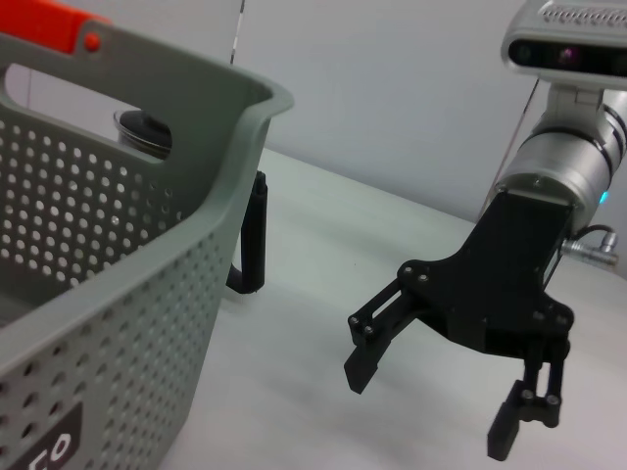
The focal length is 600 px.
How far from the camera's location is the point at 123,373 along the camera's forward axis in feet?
0.667

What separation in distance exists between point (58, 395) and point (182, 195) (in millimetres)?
165

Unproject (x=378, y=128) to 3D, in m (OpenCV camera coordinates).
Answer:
(0.093, -0.143, 0.773)

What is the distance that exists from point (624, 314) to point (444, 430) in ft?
1.166

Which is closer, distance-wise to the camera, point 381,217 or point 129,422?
point 129,422

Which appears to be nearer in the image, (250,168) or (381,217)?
(250,168)

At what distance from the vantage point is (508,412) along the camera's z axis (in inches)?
11.02

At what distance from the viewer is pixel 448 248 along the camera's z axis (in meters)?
0.664

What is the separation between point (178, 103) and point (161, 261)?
0.145 metres

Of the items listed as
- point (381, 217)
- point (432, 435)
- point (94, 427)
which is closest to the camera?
point (94, 427)

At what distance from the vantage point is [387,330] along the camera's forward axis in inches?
12.46

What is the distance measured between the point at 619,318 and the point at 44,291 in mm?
551

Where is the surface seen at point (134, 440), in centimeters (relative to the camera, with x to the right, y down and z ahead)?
(-6.8, 8.0, 23.8)

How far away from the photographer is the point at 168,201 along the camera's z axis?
321mm

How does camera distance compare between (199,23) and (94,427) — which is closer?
(94,427)

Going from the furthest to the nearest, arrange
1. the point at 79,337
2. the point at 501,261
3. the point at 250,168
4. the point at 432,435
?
the point at 432,435 > the point at 501,261 > the point at 250,168 > the point at 79,337

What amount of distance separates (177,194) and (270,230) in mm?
269

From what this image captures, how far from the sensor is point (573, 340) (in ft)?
1.820

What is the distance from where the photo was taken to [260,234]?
0.410 meters

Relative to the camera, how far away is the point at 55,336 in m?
0.140

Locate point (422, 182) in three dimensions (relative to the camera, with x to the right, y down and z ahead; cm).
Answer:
(15.2, -7.4, 78.5)

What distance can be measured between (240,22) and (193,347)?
59.1 centimetres

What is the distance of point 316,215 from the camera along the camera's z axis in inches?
25.54
